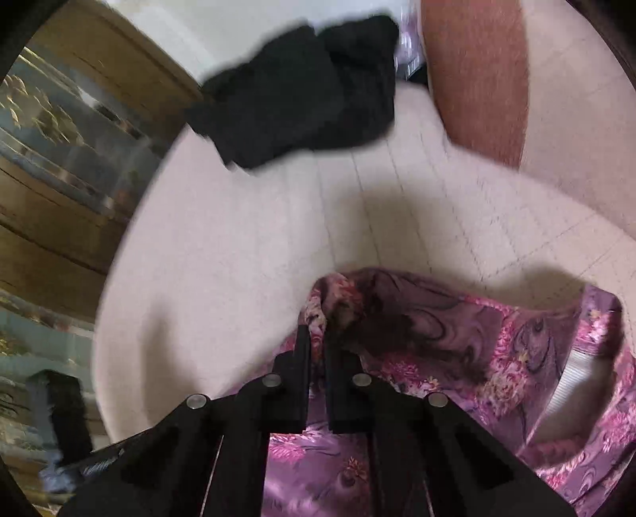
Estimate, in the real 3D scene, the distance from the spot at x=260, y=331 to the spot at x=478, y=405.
Approximately 7.2 inches.

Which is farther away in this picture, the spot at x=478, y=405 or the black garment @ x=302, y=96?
The black garment @ x=302, y=96.

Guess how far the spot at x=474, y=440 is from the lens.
Approximately 1.7 inches.

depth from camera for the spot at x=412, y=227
Approximately 7.3 inches.

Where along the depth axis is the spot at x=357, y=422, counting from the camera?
Approximately 2.5 inches.

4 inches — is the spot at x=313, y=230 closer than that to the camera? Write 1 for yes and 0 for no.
0

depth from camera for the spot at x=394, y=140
Approximately 8.7 inches.

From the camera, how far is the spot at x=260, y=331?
Approximately 8.2 inches.

